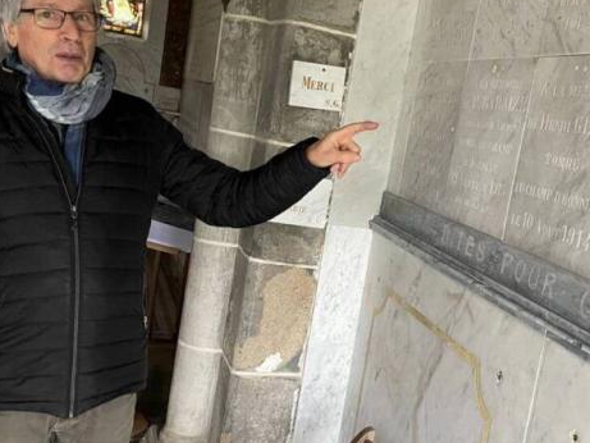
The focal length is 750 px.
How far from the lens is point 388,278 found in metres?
2.27

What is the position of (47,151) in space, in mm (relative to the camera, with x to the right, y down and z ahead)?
(-518, -146, 1608)

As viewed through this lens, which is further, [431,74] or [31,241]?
[431,74]

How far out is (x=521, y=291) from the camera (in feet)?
4.99

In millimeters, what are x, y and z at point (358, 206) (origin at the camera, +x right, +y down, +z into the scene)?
(211, -48, 2444)

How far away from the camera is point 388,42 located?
2.37 metres

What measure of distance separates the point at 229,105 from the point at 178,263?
2.30 metres

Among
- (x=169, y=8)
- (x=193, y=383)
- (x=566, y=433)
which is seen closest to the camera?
(x=566, y=433)

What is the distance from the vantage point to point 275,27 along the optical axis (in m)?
2.38

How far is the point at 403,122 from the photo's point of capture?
234 centimetres

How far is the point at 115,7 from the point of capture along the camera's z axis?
20.1 ft

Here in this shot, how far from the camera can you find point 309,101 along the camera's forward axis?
7.59ft

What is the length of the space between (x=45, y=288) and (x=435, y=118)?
3.71ft

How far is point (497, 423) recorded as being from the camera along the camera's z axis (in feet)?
5.17

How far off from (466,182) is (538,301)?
470 mm

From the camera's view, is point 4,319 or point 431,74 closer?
point 4,319

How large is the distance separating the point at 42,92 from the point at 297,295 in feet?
3.65

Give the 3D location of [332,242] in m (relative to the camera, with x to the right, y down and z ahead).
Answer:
(0.12, 0.07, 2.45)

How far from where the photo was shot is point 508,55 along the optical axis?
1.72 metres

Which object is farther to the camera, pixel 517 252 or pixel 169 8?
pixel 169 8

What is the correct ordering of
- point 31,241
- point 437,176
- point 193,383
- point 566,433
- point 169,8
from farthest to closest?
point 169,8 → point 193,383 → point 437,176 → point 31,241 → point 566,433

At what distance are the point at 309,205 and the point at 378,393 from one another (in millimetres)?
629

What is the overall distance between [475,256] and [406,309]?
1.43 feet
